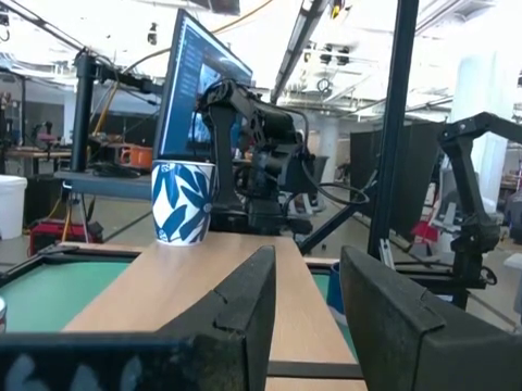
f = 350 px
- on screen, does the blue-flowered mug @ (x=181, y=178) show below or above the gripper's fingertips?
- Above.
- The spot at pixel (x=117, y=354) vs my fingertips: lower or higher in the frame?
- Lower.
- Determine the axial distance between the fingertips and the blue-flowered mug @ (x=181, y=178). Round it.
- About 0.32 m.
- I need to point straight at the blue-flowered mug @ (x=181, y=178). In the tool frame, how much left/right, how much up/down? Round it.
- 0.13 m left, 0.07 m down.
